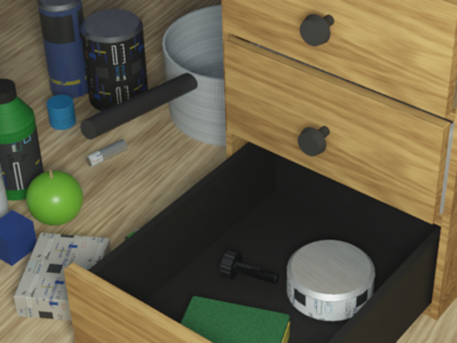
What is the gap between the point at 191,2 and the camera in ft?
5.154

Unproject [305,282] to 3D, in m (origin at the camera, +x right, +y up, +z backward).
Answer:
(0.074, -0.106, -1.062)

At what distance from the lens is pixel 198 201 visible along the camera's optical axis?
3.626ft

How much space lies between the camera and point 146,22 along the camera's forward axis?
5.025ft

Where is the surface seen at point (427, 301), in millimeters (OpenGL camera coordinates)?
(193, -126, -1079)

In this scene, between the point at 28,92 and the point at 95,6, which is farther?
the point at 95,6

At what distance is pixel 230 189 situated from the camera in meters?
1.147

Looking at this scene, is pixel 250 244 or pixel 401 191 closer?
pixel 401 191

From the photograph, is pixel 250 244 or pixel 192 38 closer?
pixel 250 244

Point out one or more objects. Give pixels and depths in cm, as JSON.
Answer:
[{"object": "block", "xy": [16, 237], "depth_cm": 114.4}]

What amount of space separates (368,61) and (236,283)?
28.6 cm

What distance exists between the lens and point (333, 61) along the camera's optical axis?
0.975m

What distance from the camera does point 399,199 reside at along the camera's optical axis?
39.79 inches

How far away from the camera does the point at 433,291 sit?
106.3 centimetres

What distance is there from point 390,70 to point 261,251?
28.9 centimetres

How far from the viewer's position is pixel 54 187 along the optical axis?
46.10 inches

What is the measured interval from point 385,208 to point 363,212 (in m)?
0.032

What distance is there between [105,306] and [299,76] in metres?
0.270
